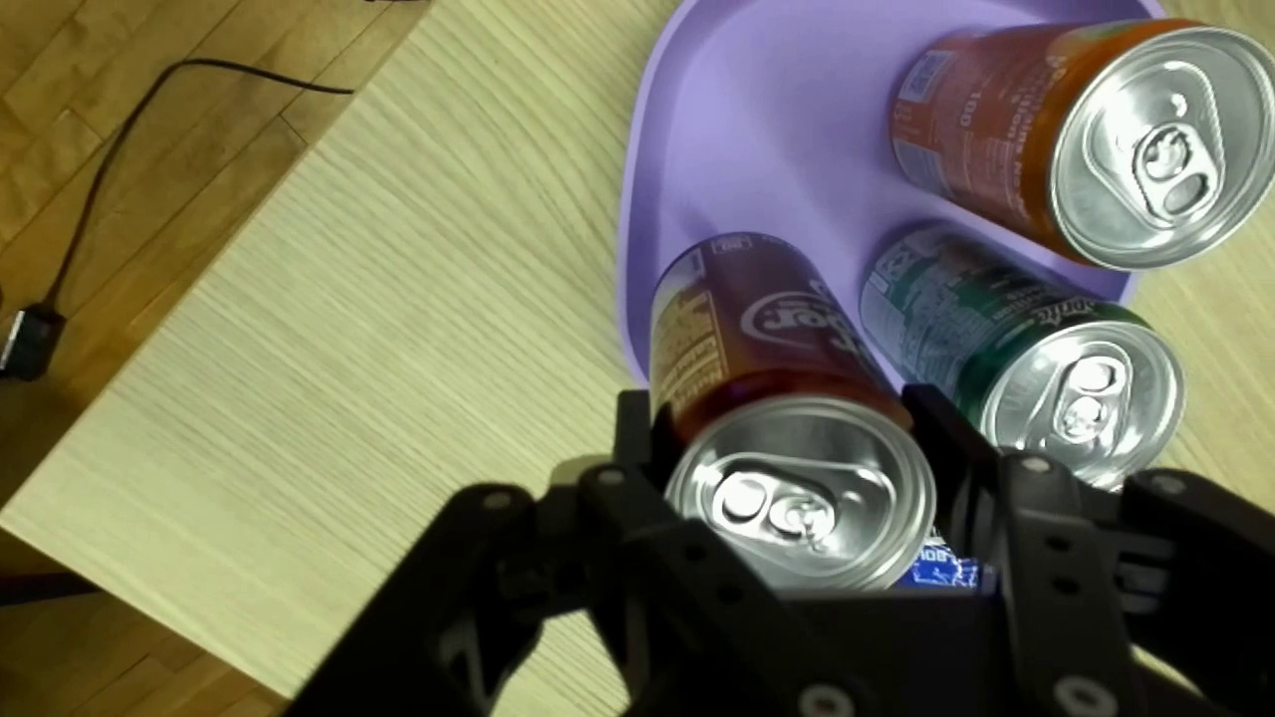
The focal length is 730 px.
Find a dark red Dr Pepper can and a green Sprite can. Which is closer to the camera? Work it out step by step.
Dark red Dr Pepper can: at (768, 329), depth ≈ 15.8 cm
Green Sprite can: at (945, 300), depth ≈ 22.0 cm
Comparison: 15.8 < 22.0
Closer: dark red Dr Pepper can
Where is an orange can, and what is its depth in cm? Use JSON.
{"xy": [980, 128], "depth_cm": 19.3}
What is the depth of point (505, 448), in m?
0.316
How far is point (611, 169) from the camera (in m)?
0.269
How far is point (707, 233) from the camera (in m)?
0.279
